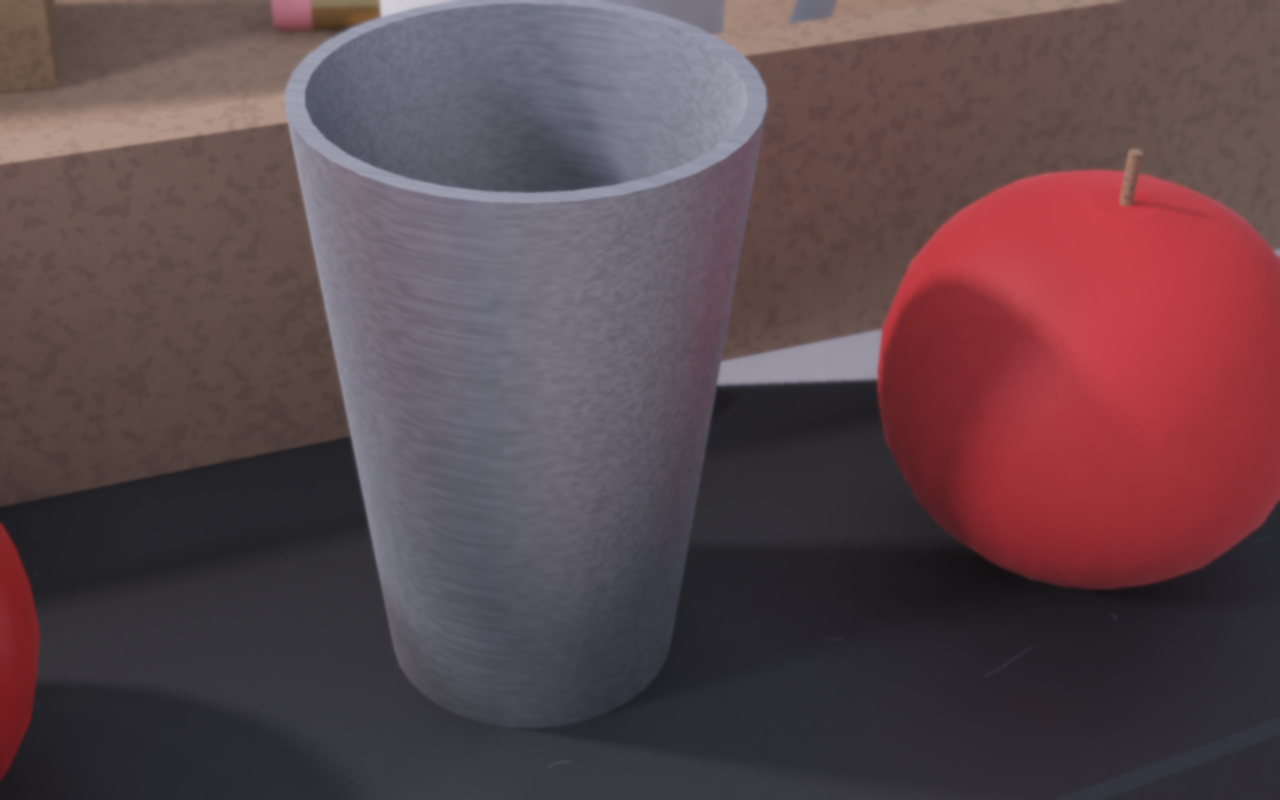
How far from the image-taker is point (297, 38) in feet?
1.873

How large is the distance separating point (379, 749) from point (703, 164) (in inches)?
4.82

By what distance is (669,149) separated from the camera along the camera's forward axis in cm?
32.5

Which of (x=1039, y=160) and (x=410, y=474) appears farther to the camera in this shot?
(x=1039, y=160)

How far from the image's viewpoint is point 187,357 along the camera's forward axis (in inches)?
15.01

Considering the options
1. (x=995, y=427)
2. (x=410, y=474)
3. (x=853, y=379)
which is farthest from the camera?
(x=853, y=379)

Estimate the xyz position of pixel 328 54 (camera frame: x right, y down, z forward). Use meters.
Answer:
(-0.050, -0.055, 0.304)

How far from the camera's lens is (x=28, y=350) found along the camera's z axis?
36.7 centimetres

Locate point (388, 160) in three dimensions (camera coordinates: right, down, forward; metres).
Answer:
(-0.043, -0.041, 0.324)

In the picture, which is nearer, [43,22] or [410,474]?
[410,474]

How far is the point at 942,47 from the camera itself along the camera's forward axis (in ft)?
1.347

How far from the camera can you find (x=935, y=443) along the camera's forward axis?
1.129 ft

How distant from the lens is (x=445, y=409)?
0.955 feet

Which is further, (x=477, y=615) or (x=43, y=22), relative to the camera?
(x=43, y=22)

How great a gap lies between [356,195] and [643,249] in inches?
1.65

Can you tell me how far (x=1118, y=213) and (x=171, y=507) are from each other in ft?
0.637

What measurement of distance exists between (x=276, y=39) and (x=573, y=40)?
26.7cm

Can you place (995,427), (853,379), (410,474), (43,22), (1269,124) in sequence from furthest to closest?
1. (43,22)
2. (1269,124)
3. (853,379)
4. (995,427)
5. (410,474)

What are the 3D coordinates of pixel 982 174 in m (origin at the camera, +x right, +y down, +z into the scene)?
(0.078, -0.051, 0.434)

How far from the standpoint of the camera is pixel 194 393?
38.6cm

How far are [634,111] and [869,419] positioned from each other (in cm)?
11.7

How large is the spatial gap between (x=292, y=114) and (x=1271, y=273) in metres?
0.175

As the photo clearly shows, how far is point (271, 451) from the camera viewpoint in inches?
15.79
